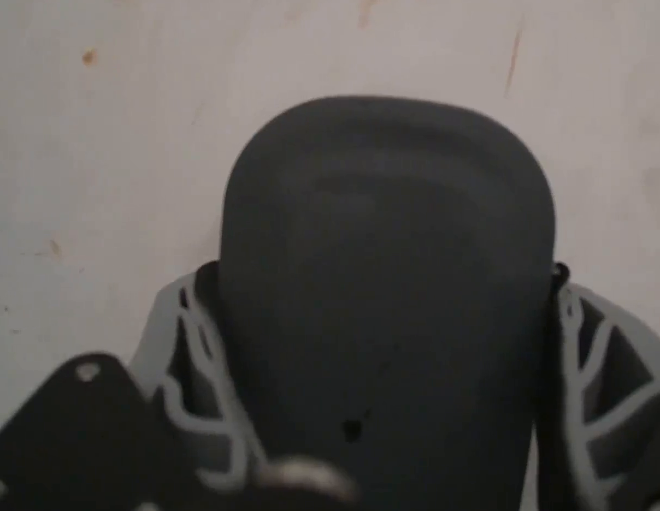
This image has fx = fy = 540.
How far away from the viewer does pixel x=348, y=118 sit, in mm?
Around 97 mm
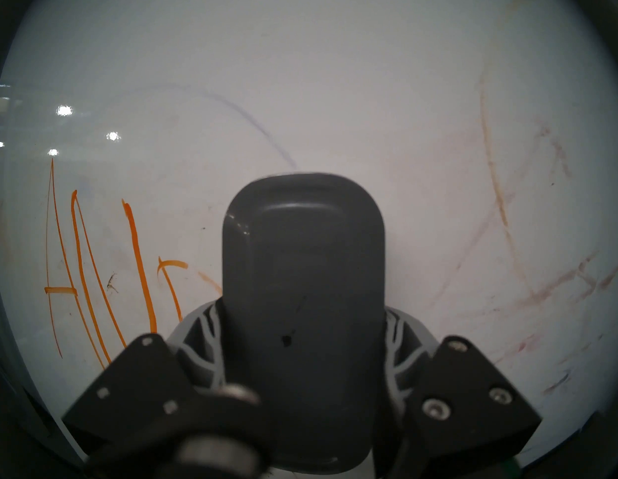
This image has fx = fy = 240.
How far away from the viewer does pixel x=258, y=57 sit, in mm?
Around 94 mm
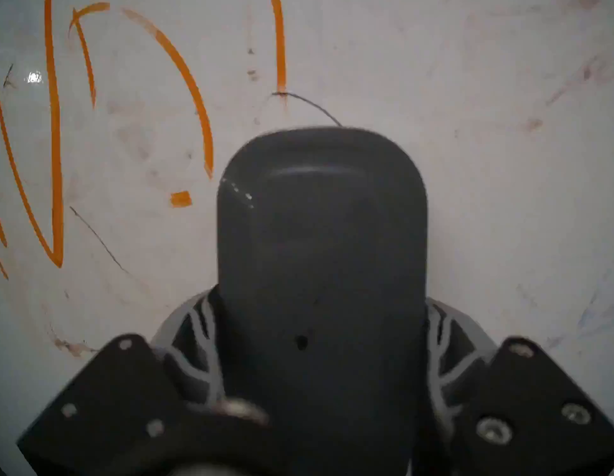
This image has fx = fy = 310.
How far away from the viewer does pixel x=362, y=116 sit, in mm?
Around 95 mm
